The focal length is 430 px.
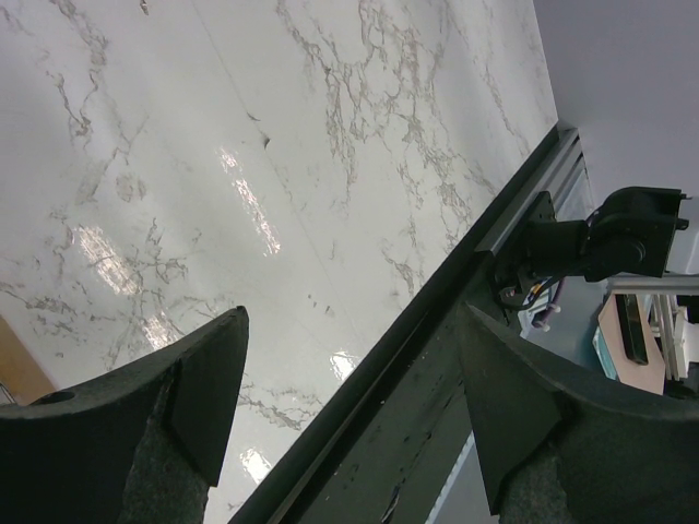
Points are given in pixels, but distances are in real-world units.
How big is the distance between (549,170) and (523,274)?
0.663 ft

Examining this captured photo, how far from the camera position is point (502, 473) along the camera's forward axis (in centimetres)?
10.2

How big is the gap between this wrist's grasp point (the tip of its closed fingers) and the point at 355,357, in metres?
0.153

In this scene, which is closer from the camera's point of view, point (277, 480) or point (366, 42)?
point (277, 480)

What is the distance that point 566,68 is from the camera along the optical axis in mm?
639

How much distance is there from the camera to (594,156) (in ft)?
2.289

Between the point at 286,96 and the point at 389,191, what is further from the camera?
the point at 389,191

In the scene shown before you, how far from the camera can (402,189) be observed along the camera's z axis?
1.117 ft

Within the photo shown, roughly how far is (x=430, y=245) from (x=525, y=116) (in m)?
0.279

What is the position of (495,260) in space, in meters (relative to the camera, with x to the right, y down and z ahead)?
(0.146, -0.004, 0.448)

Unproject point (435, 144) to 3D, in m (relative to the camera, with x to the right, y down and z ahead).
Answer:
(0.070, -0.105, 0.378)

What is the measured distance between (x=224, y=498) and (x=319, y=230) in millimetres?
159

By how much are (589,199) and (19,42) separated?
765mm

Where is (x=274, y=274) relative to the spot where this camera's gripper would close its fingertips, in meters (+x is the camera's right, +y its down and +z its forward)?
(-0.045, -0.012, 0.099)

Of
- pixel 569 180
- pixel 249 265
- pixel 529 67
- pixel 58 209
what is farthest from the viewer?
pixel 569 180

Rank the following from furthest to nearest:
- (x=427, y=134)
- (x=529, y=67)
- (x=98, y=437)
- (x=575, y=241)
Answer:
(x=529, y=67) → (x=575, y=241) → (x=427, y=134) → (x=98, y=437)

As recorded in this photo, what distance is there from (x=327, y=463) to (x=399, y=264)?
151 mm

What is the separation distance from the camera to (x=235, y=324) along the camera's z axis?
13.3 centimetres

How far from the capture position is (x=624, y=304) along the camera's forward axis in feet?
2.559

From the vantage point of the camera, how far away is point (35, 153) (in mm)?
166

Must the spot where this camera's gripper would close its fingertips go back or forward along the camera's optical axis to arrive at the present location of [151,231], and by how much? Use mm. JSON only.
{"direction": "forward", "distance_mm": 48}

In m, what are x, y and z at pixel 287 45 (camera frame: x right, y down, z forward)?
(-0.041, -0.133, 0.259)

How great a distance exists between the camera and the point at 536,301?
0.519 metres

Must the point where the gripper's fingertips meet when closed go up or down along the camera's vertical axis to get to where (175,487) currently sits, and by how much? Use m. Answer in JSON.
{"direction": "down", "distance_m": 0.029}

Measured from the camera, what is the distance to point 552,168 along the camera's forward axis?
0.596 m

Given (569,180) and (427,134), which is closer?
(427,134)

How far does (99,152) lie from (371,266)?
0.604 ft
